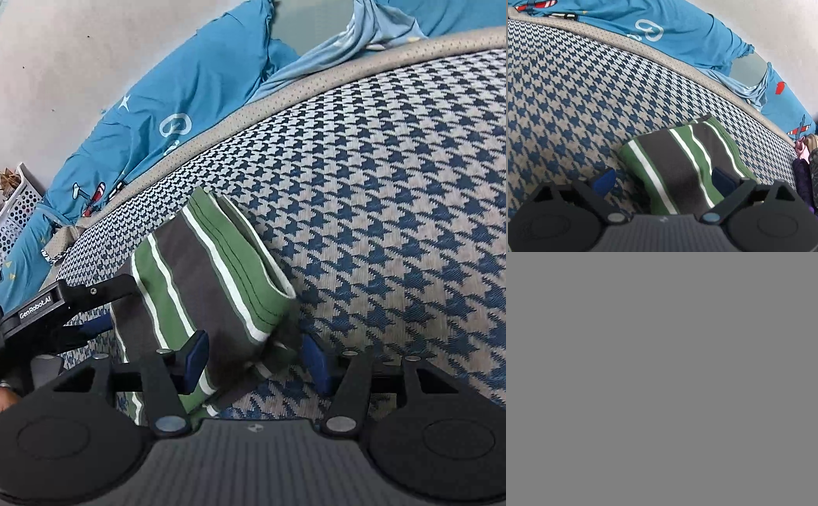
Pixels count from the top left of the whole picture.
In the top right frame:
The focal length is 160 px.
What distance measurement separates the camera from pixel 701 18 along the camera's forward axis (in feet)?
1.134

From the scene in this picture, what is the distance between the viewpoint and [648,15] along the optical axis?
1.080ft

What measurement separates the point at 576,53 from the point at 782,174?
0.594 meters

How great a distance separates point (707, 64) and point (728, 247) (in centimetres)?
42.9

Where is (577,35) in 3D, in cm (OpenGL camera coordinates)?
(-20.3, 21.8, -30.0)

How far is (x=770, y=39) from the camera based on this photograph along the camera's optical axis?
1.364 feet

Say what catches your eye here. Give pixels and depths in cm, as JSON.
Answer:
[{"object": "bright blue printed sheet", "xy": [625, 11], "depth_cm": 31.0}, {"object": "white wall", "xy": [768, 15], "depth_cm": 35.9}, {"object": "blue-and-beige houndstooth bedcover", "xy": [573, 86], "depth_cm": 21.0}]

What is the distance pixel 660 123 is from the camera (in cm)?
24.9

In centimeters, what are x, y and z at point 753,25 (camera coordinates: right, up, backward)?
(29.6, 33.7, -39.5)

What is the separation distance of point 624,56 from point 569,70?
132 millimetres

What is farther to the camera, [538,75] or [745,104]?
[745,104]

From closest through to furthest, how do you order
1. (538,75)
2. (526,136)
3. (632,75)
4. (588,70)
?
(526,136) < (538,75) < (588,70) < (632,75)

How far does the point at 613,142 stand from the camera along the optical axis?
0.193 metres

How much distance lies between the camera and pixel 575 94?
0.204m

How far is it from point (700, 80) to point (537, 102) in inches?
14.16

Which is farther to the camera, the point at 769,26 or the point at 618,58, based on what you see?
the point at 769,26

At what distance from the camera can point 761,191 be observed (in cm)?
7.3

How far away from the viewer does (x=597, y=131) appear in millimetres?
191
